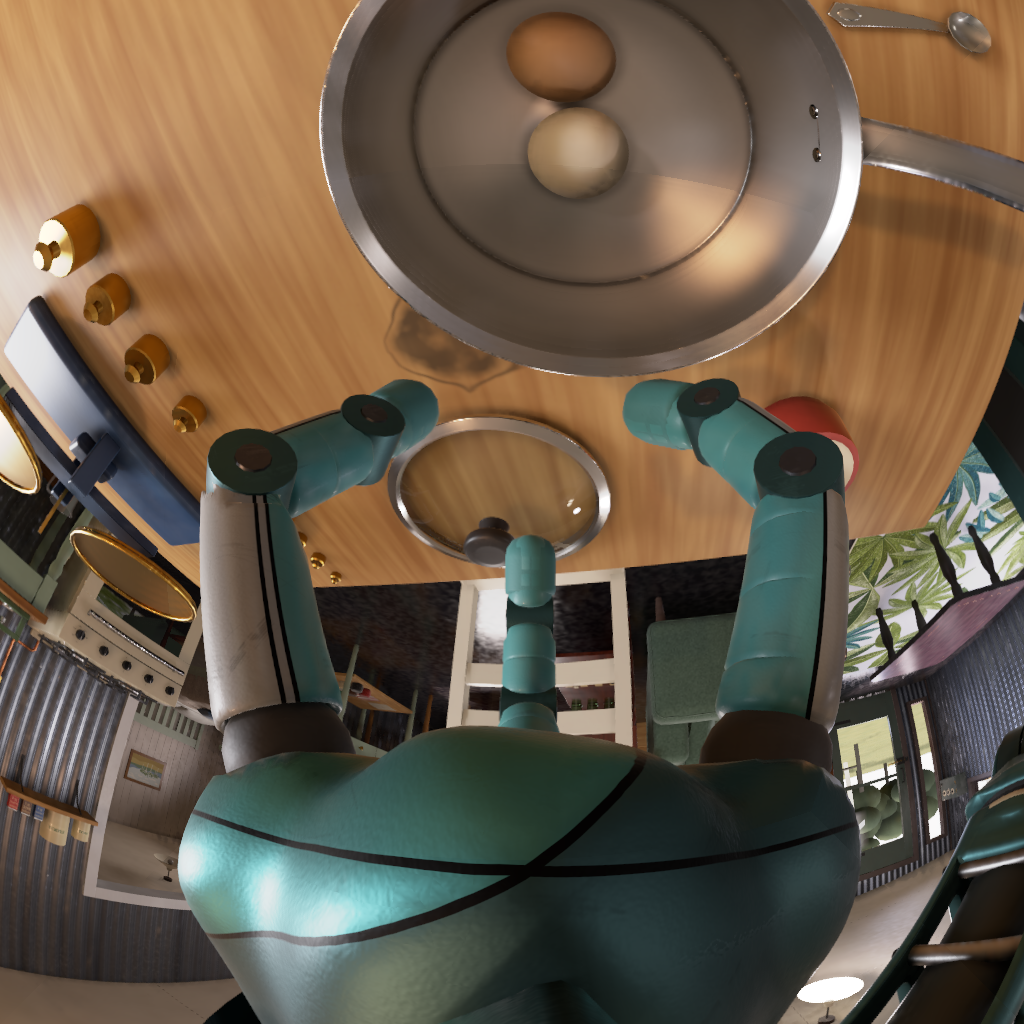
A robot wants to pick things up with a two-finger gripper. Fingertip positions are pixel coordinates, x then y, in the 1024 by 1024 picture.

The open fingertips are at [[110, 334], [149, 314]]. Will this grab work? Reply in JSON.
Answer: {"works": false, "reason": "slips"}

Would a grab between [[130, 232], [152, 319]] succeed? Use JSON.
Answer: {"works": false, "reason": "misses"}

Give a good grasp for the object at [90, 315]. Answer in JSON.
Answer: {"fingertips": [[97, 266], [127, 325]]}

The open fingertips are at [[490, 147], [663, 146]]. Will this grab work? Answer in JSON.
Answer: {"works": true}

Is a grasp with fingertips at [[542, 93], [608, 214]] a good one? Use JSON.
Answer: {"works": false, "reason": "blocked"}

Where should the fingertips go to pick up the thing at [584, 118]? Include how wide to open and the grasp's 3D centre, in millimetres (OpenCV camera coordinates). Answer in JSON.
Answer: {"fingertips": [[522, 196], [634, 113]], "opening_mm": 64, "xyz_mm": [28, -152, 143]}

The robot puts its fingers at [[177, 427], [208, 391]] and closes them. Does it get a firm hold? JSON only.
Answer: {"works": true}

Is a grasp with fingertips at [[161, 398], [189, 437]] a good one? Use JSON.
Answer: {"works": false, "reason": "misses"}

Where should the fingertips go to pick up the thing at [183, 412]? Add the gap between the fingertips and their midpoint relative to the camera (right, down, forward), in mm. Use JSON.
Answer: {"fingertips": [[174, 391], [204, 432]], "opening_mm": 46, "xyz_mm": [-272, -84, 298]}

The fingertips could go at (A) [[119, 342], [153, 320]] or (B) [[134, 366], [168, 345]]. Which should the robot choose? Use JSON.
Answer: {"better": "B", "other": "slips"}

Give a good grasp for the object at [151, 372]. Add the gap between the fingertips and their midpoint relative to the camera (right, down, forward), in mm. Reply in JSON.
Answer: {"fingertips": [[130, 329], [171, 382]], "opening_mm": 58, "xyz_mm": [-283, -122, 251]}

